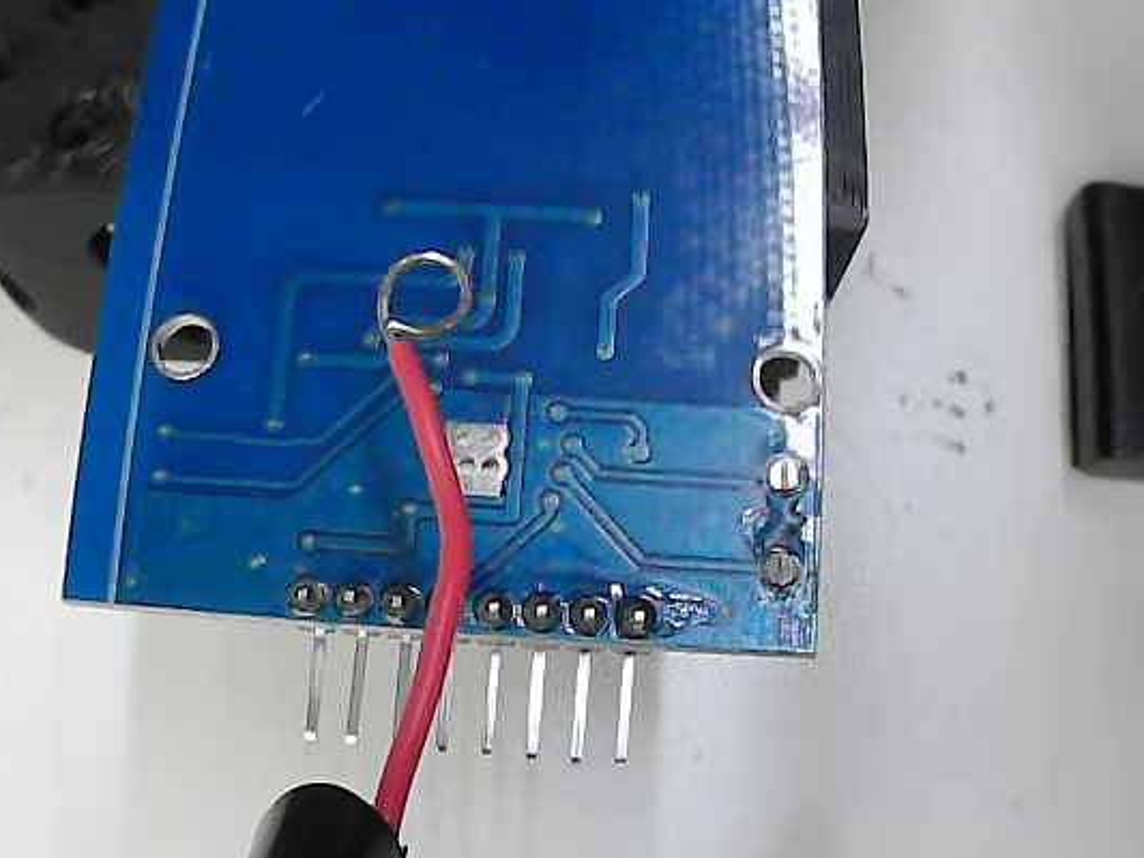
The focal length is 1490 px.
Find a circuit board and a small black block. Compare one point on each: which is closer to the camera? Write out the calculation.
Circuit board: pixel (627, 127), depth ≈ 17.7 cm
Small black block: pixel (1106, 320), depth ≈ 23.2 cm
Depths: 17.7 < 23.2
Closer to the camera: circuit board
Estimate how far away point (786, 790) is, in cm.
23.4
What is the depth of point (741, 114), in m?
0.177
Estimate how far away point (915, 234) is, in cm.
25.2
